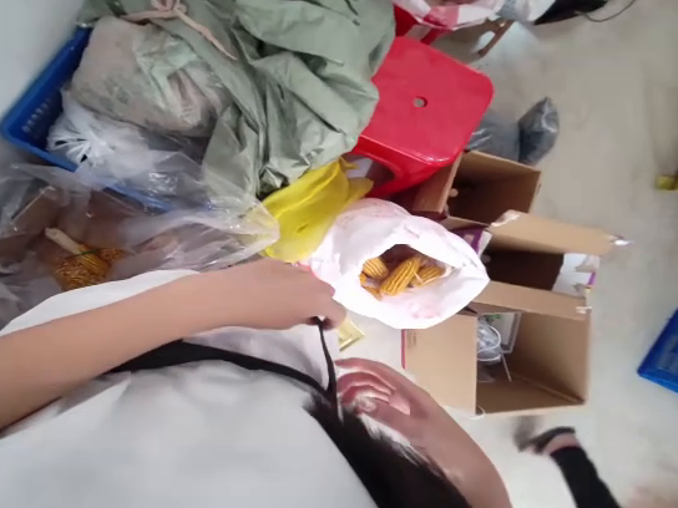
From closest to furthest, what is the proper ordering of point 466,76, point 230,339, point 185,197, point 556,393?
1. point 230,339
2. point 185,197
3. point 466,76
4. point 556,393

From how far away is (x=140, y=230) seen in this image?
0.824m

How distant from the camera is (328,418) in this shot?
0.248 meters

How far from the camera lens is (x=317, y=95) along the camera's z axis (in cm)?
64.9

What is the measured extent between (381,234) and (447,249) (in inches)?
8.64

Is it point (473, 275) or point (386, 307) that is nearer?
point (386, 307)

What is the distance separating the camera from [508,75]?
1576 millimetres

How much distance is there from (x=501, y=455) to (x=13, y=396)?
2045 millimetres

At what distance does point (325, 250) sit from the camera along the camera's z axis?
91.5 cm

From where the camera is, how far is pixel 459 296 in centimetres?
96.9

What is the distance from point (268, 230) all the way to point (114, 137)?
1.331 feet

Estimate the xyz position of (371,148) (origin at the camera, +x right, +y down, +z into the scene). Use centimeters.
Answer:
(6.5, -30.4, 87.8)

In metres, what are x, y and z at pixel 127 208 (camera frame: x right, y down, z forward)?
(-0.468, -0.135, 0.796)

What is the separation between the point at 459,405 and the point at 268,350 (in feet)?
3.581

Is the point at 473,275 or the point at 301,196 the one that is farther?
the point at 473,275

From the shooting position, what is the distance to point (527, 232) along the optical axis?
1273 mm

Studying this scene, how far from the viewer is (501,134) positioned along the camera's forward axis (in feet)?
4.538

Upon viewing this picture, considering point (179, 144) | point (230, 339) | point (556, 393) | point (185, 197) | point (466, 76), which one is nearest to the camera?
point (230, 339)

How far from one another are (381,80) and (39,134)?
30.17 inches

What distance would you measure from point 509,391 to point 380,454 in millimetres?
1321

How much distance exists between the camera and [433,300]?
3.244 ft

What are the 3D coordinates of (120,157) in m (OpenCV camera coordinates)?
(-0.444, -0.263, 0.729)

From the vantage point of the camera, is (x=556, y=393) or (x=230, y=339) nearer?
(x=230, y=339)
